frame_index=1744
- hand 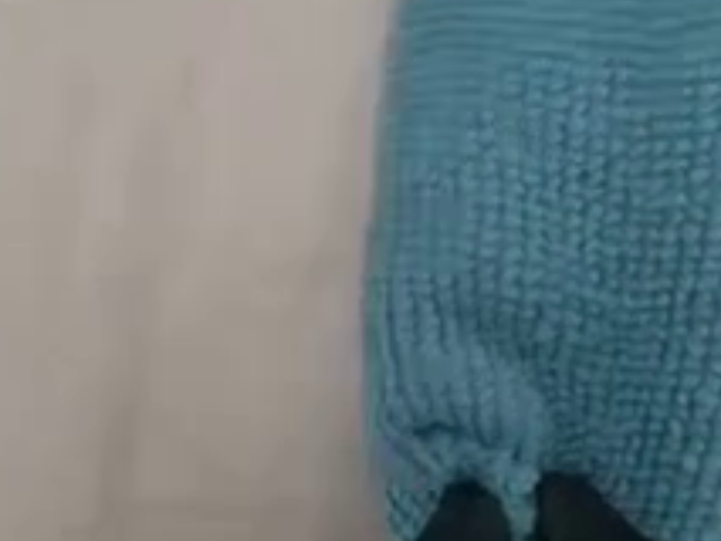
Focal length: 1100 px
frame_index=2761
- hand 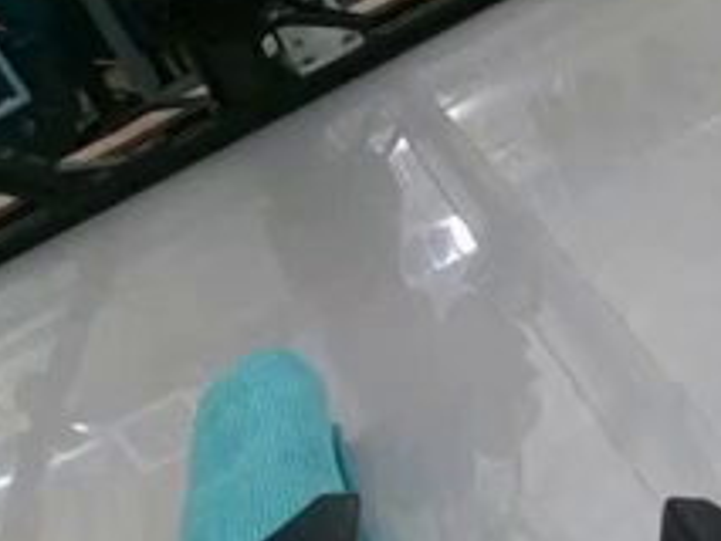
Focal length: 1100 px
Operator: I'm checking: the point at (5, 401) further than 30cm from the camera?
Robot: Yep
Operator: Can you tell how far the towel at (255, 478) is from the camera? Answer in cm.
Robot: Around 33.6cm
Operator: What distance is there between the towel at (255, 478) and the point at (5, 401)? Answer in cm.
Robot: Around 29.6cm
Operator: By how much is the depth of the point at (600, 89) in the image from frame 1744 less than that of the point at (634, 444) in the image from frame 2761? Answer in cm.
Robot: 22.7cm
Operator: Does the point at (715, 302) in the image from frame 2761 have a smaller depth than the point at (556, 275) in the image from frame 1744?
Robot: Nope
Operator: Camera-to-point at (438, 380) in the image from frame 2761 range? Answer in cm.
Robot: Around 42.4cm
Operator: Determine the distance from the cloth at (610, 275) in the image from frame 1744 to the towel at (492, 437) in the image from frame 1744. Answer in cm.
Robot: Around 2.2cm
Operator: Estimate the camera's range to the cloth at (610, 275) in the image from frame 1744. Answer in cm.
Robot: Around 11.6cm
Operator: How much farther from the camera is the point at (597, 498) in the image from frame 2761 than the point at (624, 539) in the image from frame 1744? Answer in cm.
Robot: 24.6cm
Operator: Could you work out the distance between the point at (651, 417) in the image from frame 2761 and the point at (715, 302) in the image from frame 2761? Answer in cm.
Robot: Around 5.7cm
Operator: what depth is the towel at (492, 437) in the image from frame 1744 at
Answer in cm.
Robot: Around 11.2cm
